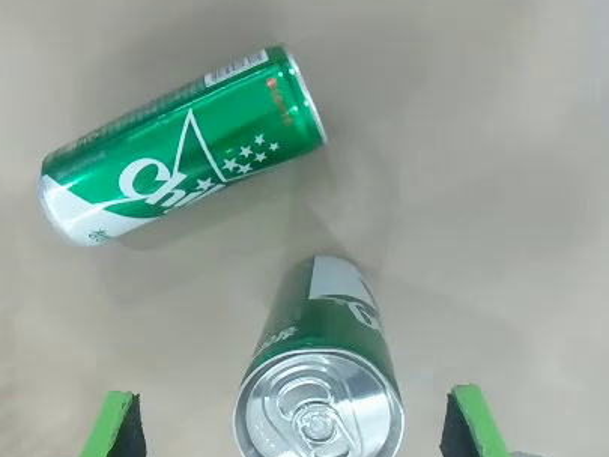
Prompt: Given the upright green can near column 321, row 415 and the surface at column 312, row 44, return the one farther from the camera.
Options: the upright green can near column 321, row 415 | the surface at column 312, row 44
Response: the surface at column 312, row 44

Prompt: Tell me the distance from the viewpoint to the surface at column 8, row 24.
Options: 12.9 centimetres | 26.9 centimetres
Response: 26.9 centimetres

Prompt: Let me know the depth of the surface at column 466, row 375.
Options: 44.7 centimetres | 69.7 centimetres | 28.6 centimetres
Response: 28.6 centimetres

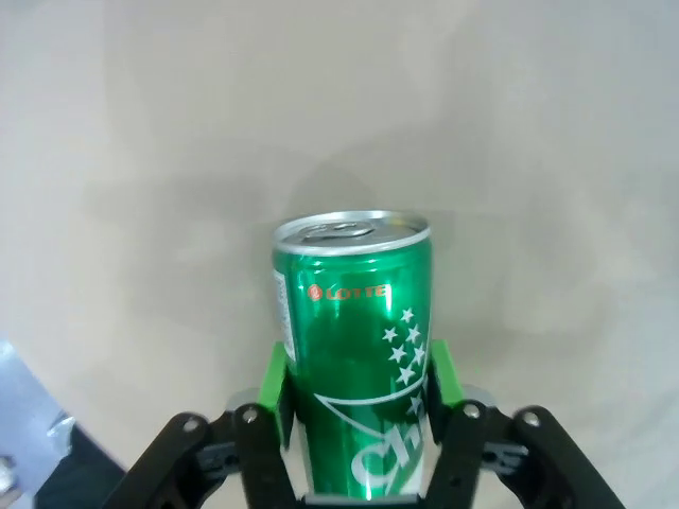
Prompt: Given the surface at column 146, row 58 and the surface at column 667, row 329, return the one farther from the camera.
Options: the surface at column 146, row 58 | the surface at column 667, row 329
Response: the surface at column 667, row 329

Prompt: Tell me the distance from the viewpoint to the green can near column 352, row 362.
Options: 29.2 centimetres | 47.1 centimetres | 18.1 centimetres | 11.2 centimetres
Response: 11.2 centimetres

Prompt: Let me know the depth of the surface at column 563, row 238.
Options: 6.8 centimetres | 14.2 centimetres
Response: 14.2 centimetres

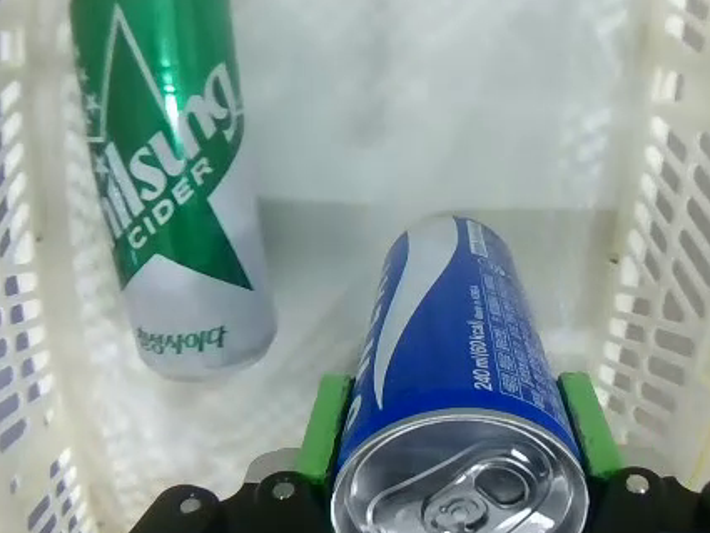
Prompt: Given the green can near column 174, row 171 and the slim blue can near column 458, row 313, return the one farther from the camera.
Options: the slim blue can | the green can
Response: the green can

Prompt: Tell me the distance from the viewpoint to the surface at column 213, row 335.
Options: 40.1 centimetres | 18.8 centimetres | 85.5 centimetres | 182.4 centimetres
Response: 18.8 centimetres

Prompt: Let me know the depth of the surface at column 351, row 473.
Options: 5.6 centimetres | 11.1 centimetres
Response: 11.1 centimetres

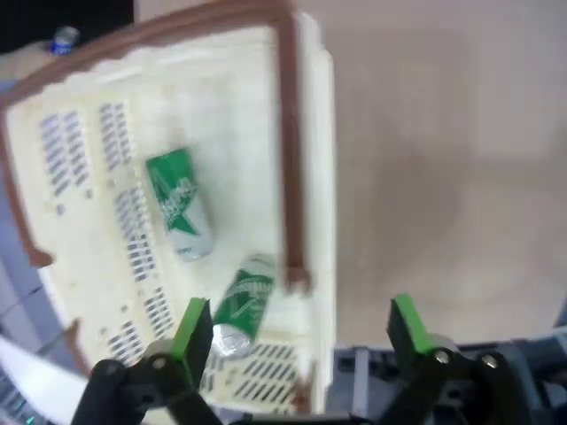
Prompt: Given the basket near column 292, row 177 and the surface at column 107, row 128, return the one farther from the camera.
Options: the surface at column 107, row 128 | the basket near column 292, row 177
Response: the surface at column 107, row 128

Prompt: Tell me the distance from the viewpoint to the surface at column 304, row 93.
Options: 28.1 centimetres | 6.1 centimetres | 13.0 centimetres | 2.8 centimetres
Response: 13.0 centimetres

Prompt: Let me know the depth of the surface at column 202, row 261.
Options: 42.6 centimetres | 26.1 centimetres
Response: 42.6 centimetres

